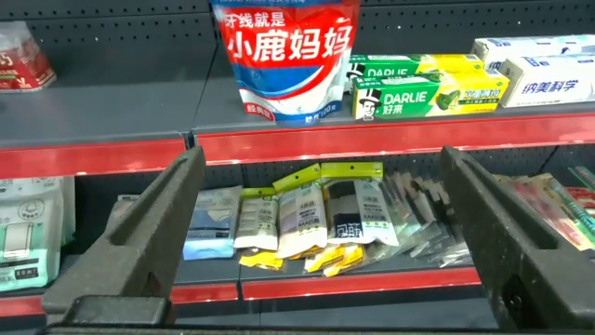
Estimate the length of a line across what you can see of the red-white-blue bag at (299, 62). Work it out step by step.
Actual span ≈ 13.1 cm
Edge pixels: (231, 62), (348, 62)
Apparent span = 348 - 231 = 117 px
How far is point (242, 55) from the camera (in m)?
0.324
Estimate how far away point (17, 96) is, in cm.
45.9
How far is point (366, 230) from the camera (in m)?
0.663
